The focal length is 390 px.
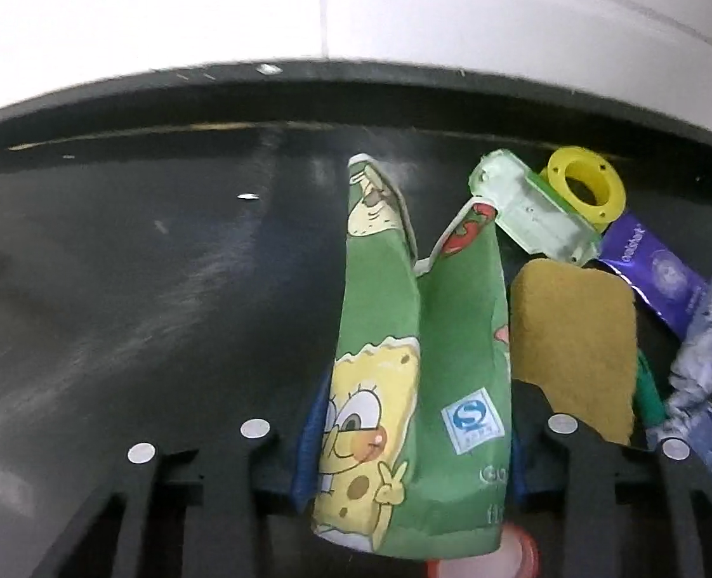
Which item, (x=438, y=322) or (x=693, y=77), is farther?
(x=693, y=77)

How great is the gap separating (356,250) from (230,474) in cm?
6.9

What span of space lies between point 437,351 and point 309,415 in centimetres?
3.6

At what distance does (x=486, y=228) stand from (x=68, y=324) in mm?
234

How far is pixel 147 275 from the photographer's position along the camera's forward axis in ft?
0.65

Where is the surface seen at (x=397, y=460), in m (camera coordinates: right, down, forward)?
(0.008, 0.038, 0.080)

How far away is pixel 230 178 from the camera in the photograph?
21.5cm

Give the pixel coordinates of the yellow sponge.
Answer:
(577, 346)

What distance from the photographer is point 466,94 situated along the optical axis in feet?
0.61

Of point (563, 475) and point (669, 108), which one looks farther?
point (669, 108)

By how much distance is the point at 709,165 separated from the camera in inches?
7.51

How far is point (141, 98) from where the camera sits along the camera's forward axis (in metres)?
0.20

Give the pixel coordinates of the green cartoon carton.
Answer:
(419,384)

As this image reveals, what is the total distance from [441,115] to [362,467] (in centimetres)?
18.9

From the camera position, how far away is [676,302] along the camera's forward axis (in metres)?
0.17

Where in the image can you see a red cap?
(485, 575)

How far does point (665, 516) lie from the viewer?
0.154 ft

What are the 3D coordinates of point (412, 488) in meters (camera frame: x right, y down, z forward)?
(0.011, 0.044, 0.078)

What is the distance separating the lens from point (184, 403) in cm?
17.7
